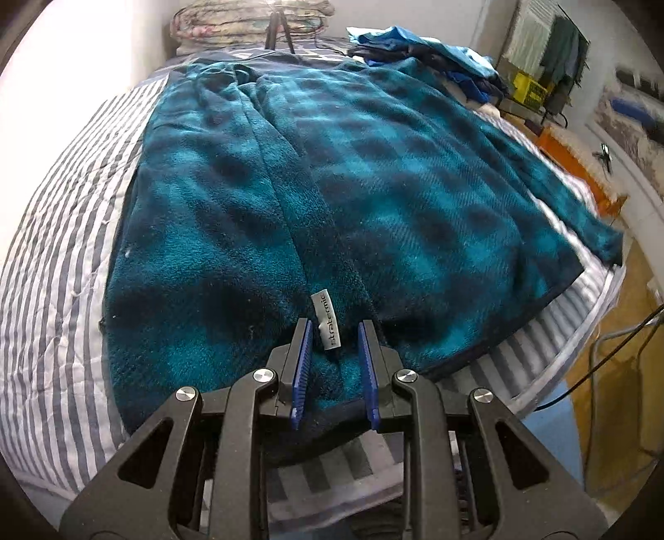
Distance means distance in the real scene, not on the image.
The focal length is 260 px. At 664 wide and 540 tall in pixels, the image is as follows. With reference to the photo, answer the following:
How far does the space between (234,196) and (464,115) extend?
1.024 feet

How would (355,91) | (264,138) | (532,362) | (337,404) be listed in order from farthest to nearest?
(355,91) → (264,138) → (532,362) → (337,404)

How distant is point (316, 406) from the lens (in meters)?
0.09

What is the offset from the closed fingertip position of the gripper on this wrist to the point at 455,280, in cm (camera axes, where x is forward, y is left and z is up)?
(1.6, -7.6, 2.5)

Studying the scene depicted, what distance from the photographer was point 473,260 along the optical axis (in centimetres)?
15.7

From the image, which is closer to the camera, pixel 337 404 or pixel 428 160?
pixel 337 404

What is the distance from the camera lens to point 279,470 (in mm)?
91

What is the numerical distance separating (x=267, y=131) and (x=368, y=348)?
0.18 meters

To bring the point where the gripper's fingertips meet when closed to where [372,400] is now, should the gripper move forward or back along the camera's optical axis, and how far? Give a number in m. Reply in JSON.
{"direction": "back", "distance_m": 0.058}

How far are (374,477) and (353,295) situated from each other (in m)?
0.10

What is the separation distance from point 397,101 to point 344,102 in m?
0.07

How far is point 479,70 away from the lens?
337 millimetres

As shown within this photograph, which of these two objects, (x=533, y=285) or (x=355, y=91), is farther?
(x=355, y=91)

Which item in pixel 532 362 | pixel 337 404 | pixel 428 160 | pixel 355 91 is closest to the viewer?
pixel 337 404

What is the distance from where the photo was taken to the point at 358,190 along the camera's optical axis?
18.0 cm

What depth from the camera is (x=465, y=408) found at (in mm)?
64

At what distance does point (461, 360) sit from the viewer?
4.77 inches

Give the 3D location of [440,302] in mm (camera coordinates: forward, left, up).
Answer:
(136, -61, -22)

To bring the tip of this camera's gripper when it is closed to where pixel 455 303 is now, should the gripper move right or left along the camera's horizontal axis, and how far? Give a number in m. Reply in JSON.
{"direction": "right", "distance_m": 0.072}

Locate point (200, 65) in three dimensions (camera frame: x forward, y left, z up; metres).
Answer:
(0.313, 0.249, 0.370)

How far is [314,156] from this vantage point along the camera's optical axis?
0.641 ft

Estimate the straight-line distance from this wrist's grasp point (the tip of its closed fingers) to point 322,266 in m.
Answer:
0.03

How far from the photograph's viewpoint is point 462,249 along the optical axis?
0.530ft

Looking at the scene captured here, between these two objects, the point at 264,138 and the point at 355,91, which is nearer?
the point at 264,138

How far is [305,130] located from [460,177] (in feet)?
0.51

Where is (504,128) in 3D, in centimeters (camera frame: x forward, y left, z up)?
(40.6, -37.5, 29.9)

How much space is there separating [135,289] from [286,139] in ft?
0.53
